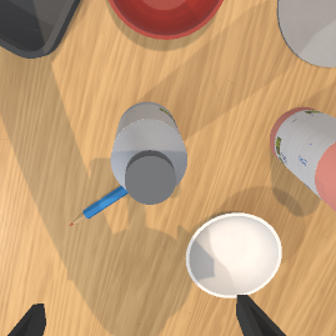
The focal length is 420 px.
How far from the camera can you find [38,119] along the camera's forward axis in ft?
1.184

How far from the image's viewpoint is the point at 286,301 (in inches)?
17.01

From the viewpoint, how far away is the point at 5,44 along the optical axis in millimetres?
317

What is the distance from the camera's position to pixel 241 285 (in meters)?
0.403

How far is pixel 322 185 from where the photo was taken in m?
0.269

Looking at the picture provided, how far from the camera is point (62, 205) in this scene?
38.6 centimetres

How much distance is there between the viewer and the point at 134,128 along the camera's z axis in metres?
0.273

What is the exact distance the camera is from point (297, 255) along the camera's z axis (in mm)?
416
